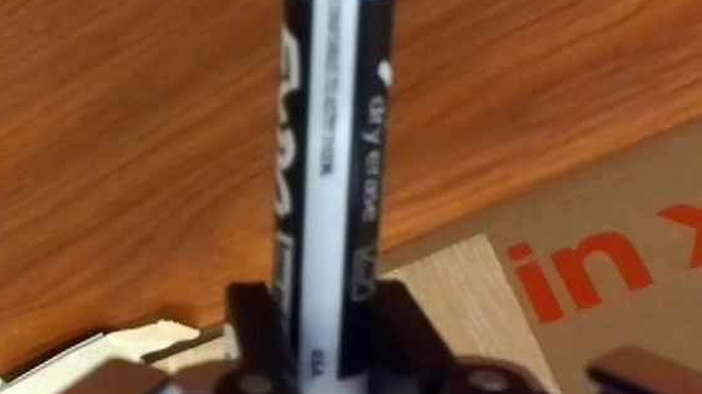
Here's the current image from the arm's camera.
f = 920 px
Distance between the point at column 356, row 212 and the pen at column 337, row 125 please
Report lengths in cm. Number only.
1.4
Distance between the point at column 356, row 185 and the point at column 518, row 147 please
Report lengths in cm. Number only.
15.3
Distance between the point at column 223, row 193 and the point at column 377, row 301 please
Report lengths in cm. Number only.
12.4
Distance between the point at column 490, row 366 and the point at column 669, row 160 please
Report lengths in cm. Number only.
17.5
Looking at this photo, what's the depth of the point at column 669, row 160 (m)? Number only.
0.293
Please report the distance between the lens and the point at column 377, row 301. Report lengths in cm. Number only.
16.4
